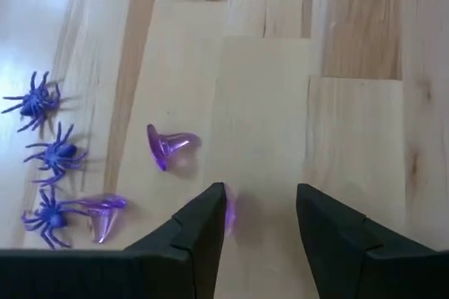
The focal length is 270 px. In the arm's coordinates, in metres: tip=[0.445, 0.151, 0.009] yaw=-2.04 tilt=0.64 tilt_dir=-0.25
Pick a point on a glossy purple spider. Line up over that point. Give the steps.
Glossy purple spider: pixel (39, 102)
Going straight down, the gripper lands at: (267, 200)
Gap right in the picture: about -0.124 m
Gap up in the picture: about 0.056 m
Picture right, in the arm's axes = (cos(yaw), sin(yaw)) = (cos(-2.04), sin(-2.04)) = (-0.452, -0.892)
Picture up, in the arm's axes = (-sin(yaw), cos(yaw)) = (0.892, -0.452)
Move = gap right * picture right + gap up * picture up = -0.124 * (-0.452, -0.892) + 0.056 * (0.892, -0.452) = (0.106, 0.085) m
New position = tip + move = (0.445, 0.151) + (0.106, 0.085) = (0.551, 0.236) m
Distance to move = sqrt(0.106^2 + 0.085^2) = 0.136 m
Already lined up (within 0.02 m)? 0.136 >= 0.02, so no
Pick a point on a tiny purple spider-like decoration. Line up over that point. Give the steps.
Tiny purple spider-like decoration: pixel (49, 219)
Going straight down, the gripper lands at: (267, 200)
Gap right in the picture: about -0.108 m
Gap up in the picture: about -0.008 m
Picture right, in the arm's axes = (cos(yaw), sin(yaw)) = (cos(-2.04), sin(-2.04)) = (-0.452, -0.892)
Picture up, in the arm's axes = (-sin(yaw), cos(yaw)) = (0.892, -0.452)
Move = gap right * picture right + gap up * picture up = -0.108 * (-0.452, -0.892) + (-0.008) * (0.892, -0.452) = (0.042, 0.100) m
New position = tip + move = (0.445, 0.151) + (0.042, 0.100) = (0.487, 0.251) m
Distance to move = sqrt(0.042^2 + 0.100^2) = 0.108 m
Already lined up (within 0.02 m)? 0.108 >= 0.02, so no
